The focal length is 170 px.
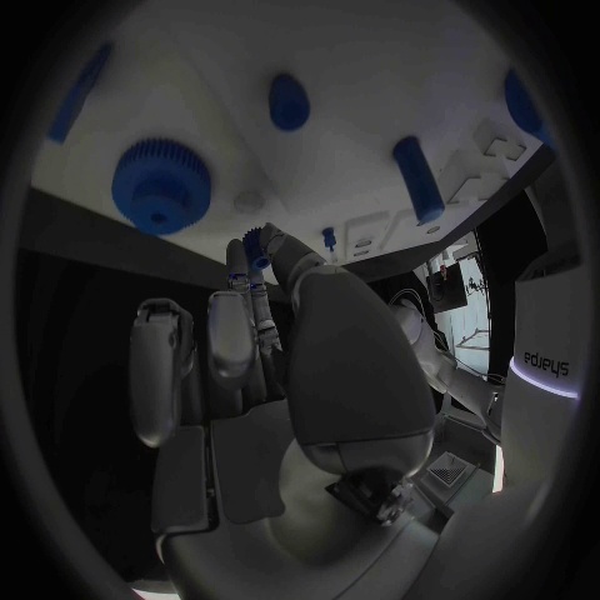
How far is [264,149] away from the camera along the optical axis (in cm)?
6.6

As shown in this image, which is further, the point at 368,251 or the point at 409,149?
the point at 368,251

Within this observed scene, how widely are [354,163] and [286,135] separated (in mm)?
44

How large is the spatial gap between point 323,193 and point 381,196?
0.071m

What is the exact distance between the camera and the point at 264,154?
0.068 m

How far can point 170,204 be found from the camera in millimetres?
68

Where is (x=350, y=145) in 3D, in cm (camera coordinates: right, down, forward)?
(2.9, -6.4, 7.0)

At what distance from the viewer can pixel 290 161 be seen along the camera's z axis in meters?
0.077

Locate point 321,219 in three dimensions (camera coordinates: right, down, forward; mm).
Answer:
(28, -65, 161)

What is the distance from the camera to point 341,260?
301mm

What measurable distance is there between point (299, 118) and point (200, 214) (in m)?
0.081

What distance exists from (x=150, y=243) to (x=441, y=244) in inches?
21.33

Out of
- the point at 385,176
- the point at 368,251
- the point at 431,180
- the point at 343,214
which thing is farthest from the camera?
the point at 368,251

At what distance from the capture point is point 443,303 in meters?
1.337

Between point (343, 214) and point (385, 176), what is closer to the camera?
point (385, 176)

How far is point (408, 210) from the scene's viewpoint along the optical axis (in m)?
0.159

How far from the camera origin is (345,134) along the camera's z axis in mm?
64

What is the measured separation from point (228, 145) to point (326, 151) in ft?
0.168

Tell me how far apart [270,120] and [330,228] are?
137 mm

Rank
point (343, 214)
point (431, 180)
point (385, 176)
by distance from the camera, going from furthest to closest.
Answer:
1. point (343, 214)
2. point (385, 176)
3. point (431, 180)

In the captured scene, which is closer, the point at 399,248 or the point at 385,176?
the point at 385,176

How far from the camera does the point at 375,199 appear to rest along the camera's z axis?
0.455 feet

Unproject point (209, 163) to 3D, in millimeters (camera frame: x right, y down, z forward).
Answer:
(-47, -61, 75)
